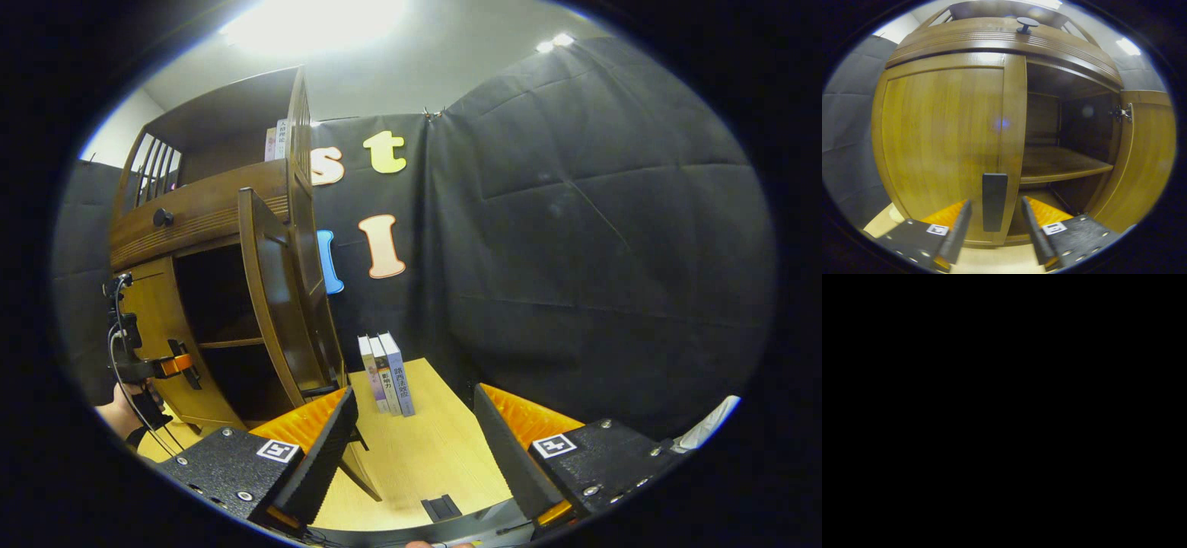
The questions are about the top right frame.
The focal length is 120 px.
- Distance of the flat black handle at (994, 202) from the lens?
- 13.0 cm
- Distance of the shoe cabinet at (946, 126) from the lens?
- 14.5 cm
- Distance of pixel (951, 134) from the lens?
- 14.8 cm
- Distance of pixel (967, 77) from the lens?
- 13.8 cm
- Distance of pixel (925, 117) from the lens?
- 13.9 cm
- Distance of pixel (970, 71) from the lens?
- 13.7 cm
